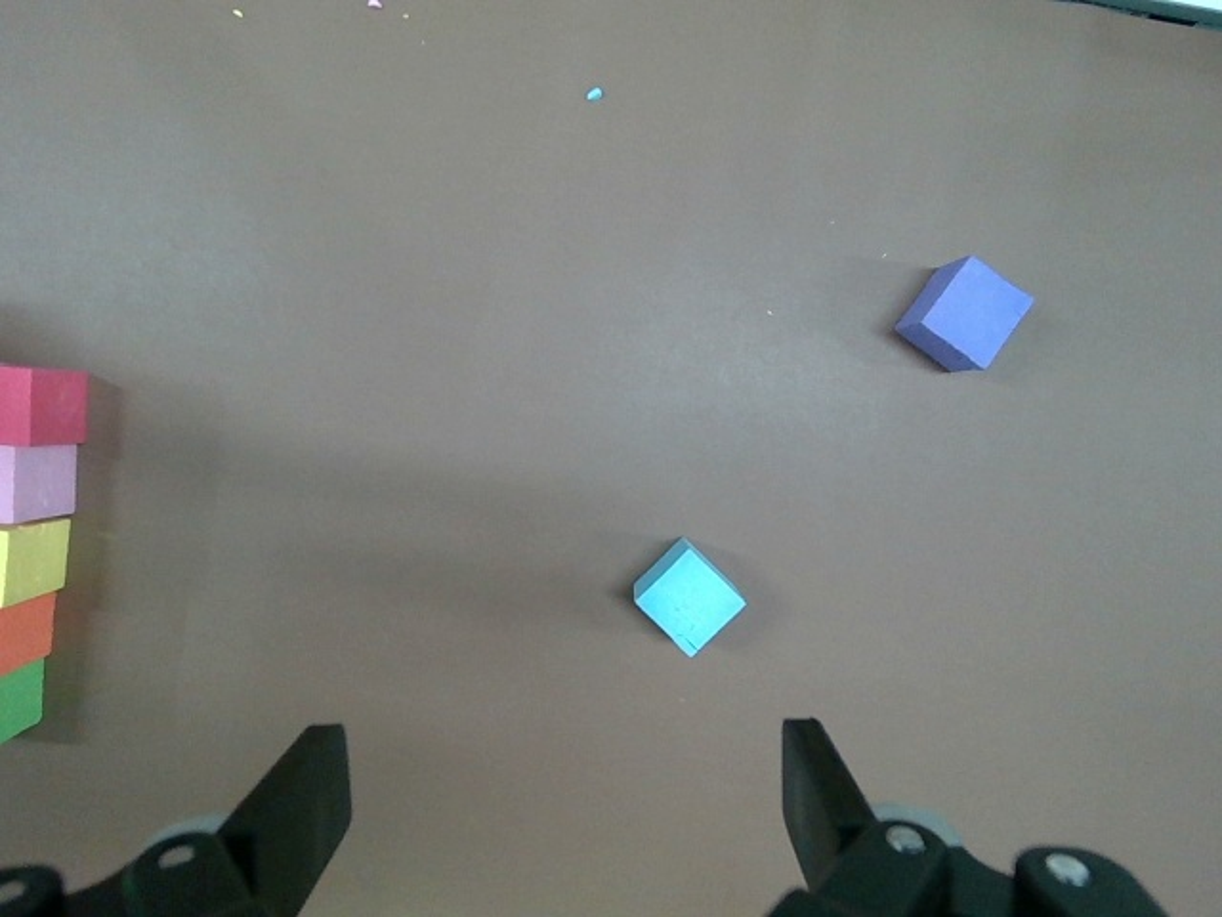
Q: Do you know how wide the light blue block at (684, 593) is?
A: From the image, the width of the light blue block at (684, 593) is estimated at 2.8 inches.
